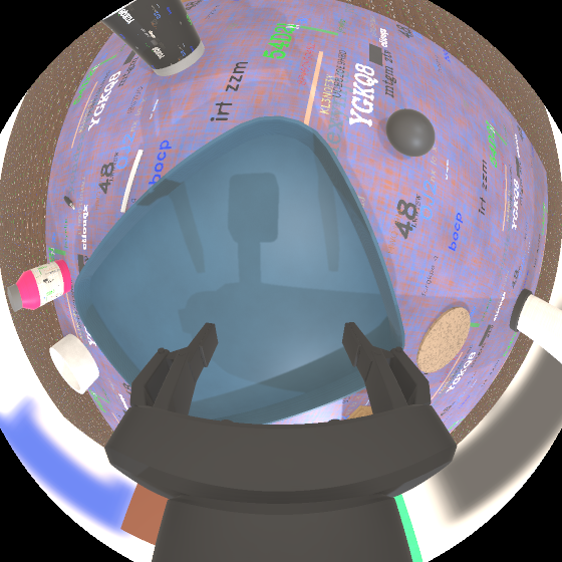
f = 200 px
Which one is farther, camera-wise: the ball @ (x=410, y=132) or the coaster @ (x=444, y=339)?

The coaster.

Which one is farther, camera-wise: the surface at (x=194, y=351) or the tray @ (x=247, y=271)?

The tray @ (x=247, y=271).

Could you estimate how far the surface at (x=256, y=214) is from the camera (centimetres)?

Depth: 14.2 centimetres.

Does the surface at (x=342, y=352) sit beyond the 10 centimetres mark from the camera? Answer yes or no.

yes

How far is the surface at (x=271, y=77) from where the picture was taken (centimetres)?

10.7 centimetres from the camera.

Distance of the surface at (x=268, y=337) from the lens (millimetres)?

Depth: 174 millimetres.

